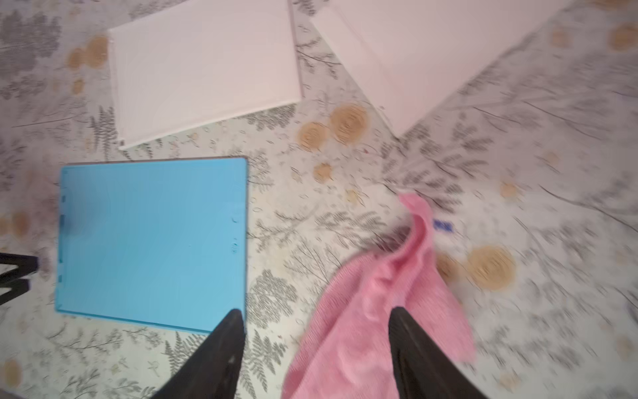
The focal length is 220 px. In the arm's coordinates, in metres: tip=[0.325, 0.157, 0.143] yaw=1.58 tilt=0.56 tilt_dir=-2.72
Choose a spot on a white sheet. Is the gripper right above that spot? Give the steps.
White sheet: pixel (432, 52)
Spot straight below the gripper: (349, 256)
Error right in the image ≈ 0.079 m
Error up in the image ≈ 0.187 m
Image right, in the arm's axes = (cos(yaw), sin(yaw)) = (cos(1.58), sin(1.58)) = (-0.009, 1.000)
Image up, in the arm's axes = (-sin(yaw), cos(yaw)) = (-1.000, -0.009)
Move = error right * image right + error up * image up = 0.079 * (-0.009, 1.000) + 0.187 * (-1.000, -0.009) = (-0.188, 0.077) m
Target = tip + move = (0.325, 0.157) + (-0.188, 0.077) = (0.137, 0.234) m
Length of the move = sqrt((-0.188)^2 + 0.077^2) = 0.203 m
Lined up (within 0.02 m)? 0.203 >= 0.02, so no
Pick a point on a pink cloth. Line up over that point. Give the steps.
Pink cloth: pixel (345, 340)
Spot straight below the gripper: (349, 256)
Error right in the image ≈ -0.003 m
Error up in the image ≈ -0.070 m
Image right, in the arm's axes = (cos(yaw), sin(yaw)) = (cos(1.58), sin(1.58)) = (-0.009, 1.000)
Image up, in the arm's axes = (-sin(yaw), cos(yaw)) = (-1.000, -0.009)
Move = error right * image right + error up * image up = -0.003 * (-0.009, 1.000) + (-0.070) * (-1.000, -0.009) = (0.070, -0.002) m
Target = tip + move = (0.325, 0.157) + (0.070, -0.002) = (0.395, 0.155) m
Length of the move = sqrt(0.070^2 + (-0.002)^2) = 0.070 m
Lined up already (within 0.02 m)? 0.070 >= 0.02, so no
